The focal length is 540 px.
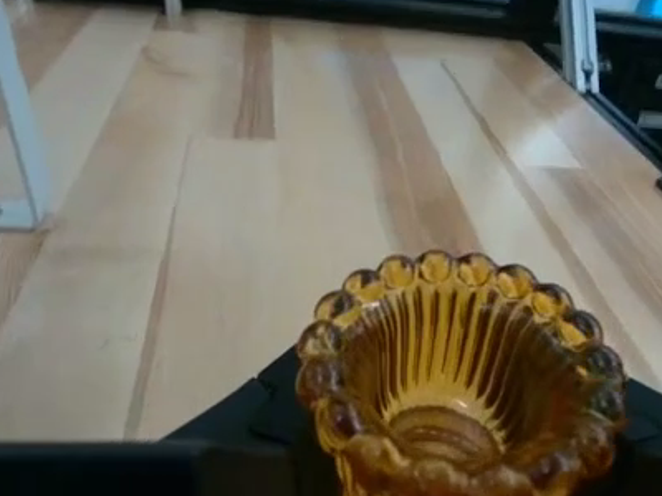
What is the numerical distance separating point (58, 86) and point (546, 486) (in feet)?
1.16

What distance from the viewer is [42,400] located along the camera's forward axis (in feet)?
0.55

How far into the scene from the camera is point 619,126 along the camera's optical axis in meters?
0.38

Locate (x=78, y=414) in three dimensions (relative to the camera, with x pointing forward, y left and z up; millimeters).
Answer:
(164, 74, -49)

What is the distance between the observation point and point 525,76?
0.43 meters

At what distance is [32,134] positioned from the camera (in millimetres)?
211

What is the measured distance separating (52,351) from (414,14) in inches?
17.13

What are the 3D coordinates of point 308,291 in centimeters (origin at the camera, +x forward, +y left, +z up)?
(21.3, 0.8, -1.7)

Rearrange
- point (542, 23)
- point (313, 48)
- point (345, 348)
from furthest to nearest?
point (542, 23) > point (313, 48) > point (345, 348)

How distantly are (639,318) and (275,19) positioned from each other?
39.7 centimetres

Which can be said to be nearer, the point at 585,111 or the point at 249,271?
the point at 249,271

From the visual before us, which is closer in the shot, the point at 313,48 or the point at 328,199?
the point at 328,199

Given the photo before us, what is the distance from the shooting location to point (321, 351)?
0.08 meters

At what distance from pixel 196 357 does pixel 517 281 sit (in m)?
0.13

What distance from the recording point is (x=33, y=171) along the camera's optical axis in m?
0.22

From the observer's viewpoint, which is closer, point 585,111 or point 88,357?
point 88,357

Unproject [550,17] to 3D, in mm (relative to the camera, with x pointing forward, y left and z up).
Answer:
(481, -205, 216)

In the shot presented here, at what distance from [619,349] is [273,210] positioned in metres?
0.16

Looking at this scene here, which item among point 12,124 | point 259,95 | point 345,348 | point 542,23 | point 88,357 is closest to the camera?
point 345,348

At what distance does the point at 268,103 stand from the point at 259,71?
5.1 centimetres

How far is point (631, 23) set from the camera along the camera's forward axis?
0.53 metres

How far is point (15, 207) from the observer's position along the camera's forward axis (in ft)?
0.77

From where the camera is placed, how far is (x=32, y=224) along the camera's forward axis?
22.9 centimetres
